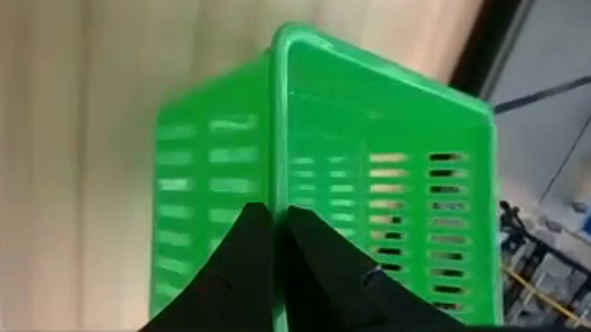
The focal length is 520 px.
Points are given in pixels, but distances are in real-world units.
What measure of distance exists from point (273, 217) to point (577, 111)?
414.5 cm

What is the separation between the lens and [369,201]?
19.6cm

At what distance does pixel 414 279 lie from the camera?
19.0 centimetres

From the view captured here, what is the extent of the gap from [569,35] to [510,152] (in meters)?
0.72

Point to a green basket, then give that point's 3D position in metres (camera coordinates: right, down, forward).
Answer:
(328, 165), at (0.011, 0.000, 0.193)

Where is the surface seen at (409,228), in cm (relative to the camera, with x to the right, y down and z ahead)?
(4.0, 2.2, 19.2)

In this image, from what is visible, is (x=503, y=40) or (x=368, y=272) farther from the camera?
(x=503, y=40)

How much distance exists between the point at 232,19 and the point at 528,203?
4312 mm

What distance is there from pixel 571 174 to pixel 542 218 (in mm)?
407

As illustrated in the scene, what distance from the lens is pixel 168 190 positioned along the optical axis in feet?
0.49

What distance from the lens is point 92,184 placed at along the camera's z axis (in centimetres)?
15.6

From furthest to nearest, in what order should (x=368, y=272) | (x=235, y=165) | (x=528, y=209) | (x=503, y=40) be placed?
(x=528, y=209) → (x=503, y=40) → (x=235, y=165) → (x=368, y=272)

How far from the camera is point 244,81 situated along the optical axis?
0.12 m

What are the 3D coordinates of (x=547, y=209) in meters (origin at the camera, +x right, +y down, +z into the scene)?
(1.951, 0.333, 4.338)

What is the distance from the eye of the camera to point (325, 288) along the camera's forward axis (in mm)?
72

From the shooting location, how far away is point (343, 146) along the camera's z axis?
19.2cm

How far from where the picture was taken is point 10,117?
125mm

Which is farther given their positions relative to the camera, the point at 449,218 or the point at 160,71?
the point at 449,218
